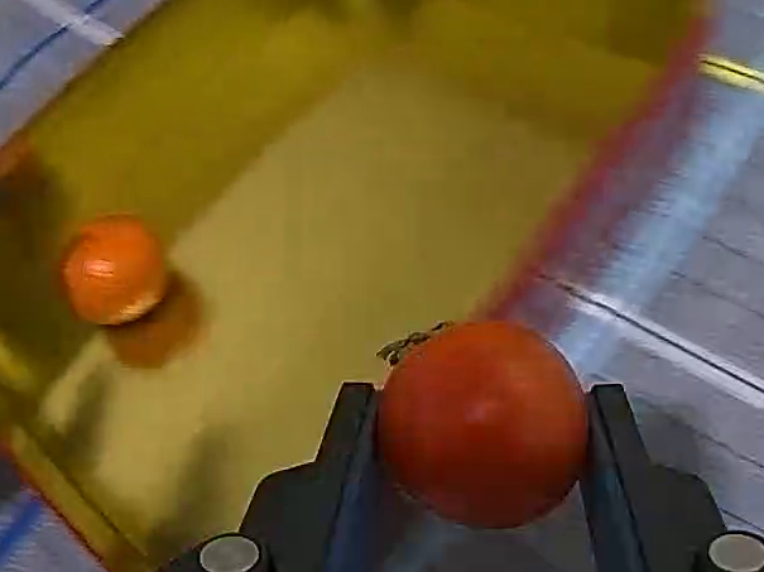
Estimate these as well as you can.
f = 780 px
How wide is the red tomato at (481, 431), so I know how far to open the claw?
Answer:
30 mm
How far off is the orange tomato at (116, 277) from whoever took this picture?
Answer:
218 mm
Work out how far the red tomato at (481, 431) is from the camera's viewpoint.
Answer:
102 mm
